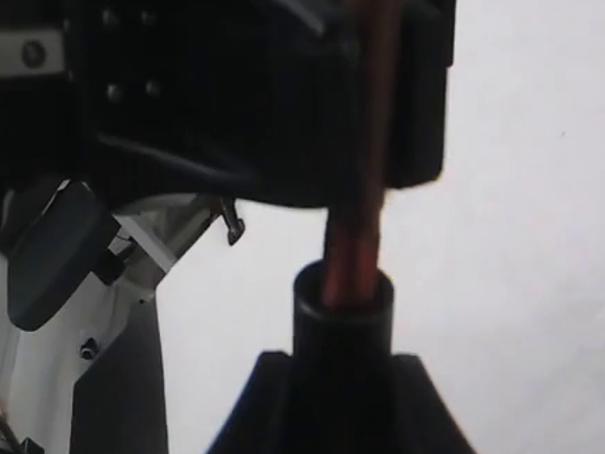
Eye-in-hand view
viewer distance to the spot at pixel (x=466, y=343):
0.394 m
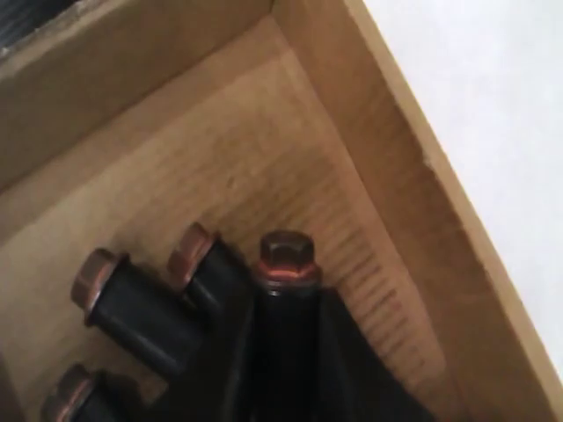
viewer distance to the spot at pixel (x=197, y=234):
0.170 m
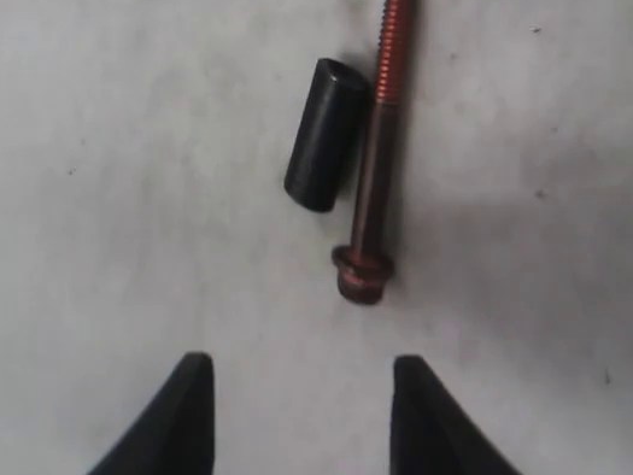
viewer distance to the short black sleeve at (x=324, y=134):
0.178 m
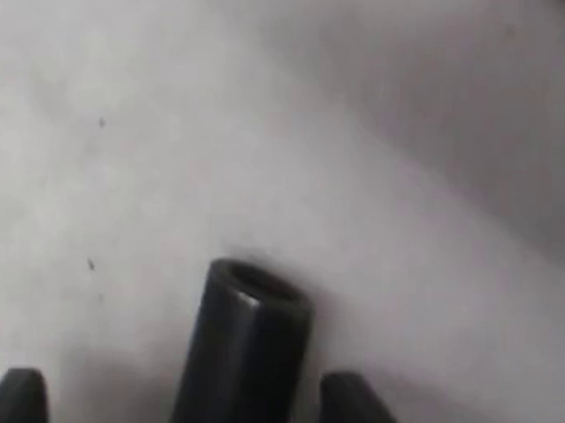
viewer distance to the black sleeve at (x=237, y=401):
0.112 m
